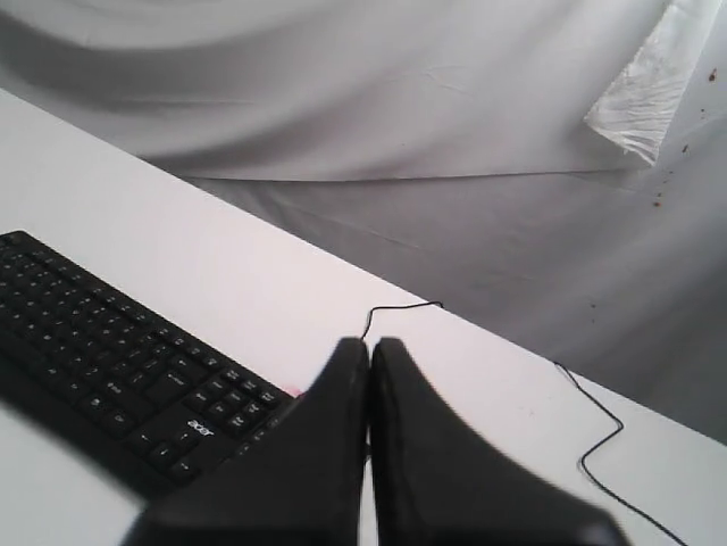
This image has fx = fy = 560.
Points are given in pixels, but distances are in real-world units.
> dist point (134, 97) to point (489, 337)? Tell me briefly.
Looks like 1117 mm.
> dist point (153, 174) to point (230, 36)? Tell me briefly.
Looks like 527 mm.
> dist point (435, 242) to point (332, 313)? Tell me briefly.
Looks like 667 mm.
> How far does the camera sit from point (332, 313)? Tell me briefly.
Point (332, 313) sits about 672 mm away.
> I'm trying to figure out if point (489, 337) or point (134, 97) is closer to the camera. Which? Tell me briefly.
Point (489, 337) is in front.
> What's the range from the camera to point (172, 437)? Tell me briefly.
I'd say 414 mm.
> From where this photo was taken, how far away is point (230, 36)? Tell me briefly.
Looks like 1264 mm.
